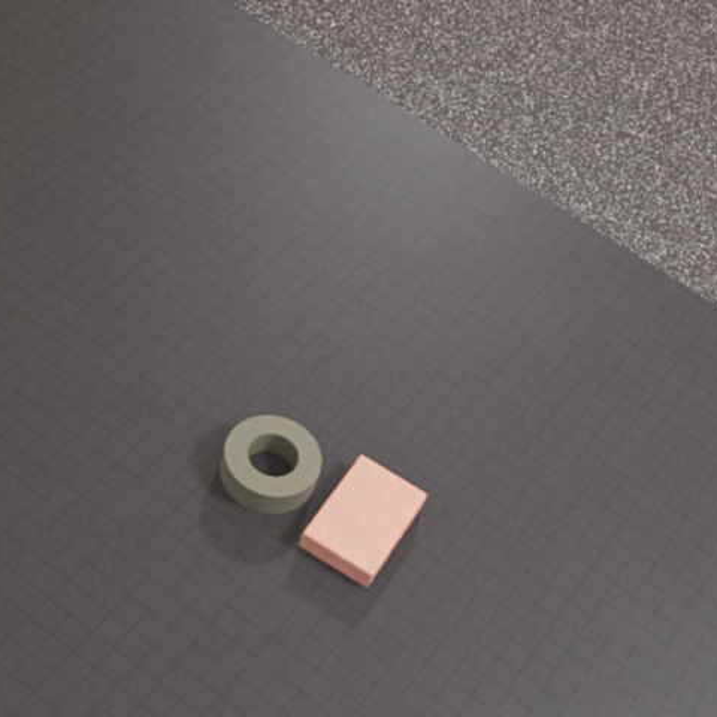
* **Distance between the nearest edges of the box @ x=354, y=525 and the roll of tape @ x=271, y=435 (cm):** 1.3
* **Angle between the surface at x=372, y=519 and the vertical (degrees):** 90
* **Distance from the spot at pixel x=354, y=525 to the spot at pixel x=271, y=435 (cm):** 7.8
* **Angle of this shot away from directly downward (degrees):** 41
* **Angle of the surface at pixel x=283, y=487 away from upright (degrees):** 89
